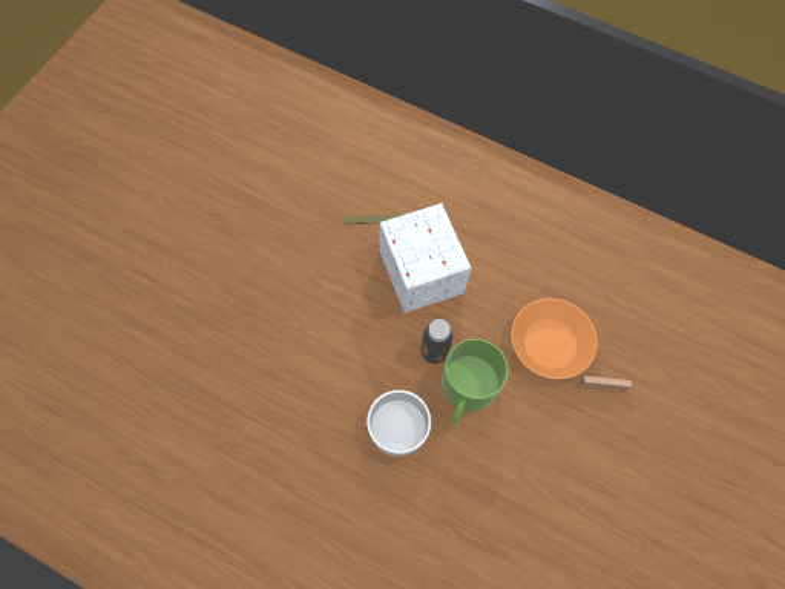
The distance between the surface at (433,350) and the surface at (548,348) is 0.188 m.
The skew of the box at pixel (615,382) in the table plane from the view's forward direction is 87°.
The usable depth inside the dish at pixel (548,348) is 0.025 m.
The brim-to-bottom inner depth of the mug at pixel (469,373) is 0.068 m.
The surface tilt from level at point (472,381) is 0°.
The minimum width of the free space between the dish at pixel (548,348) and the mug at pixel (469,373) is 0.032 m.
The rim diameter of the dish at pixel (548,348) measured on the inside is 0.124 m.
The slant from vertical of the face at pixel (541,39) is 0°.
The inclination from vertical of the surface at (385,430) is 90°.
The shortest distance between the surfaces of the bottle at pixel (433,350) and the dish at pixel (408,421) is 0.064 m.
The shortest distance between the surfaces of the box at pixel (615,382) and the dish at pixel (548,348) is 0.009 m.
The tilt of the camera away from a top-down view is 24°.
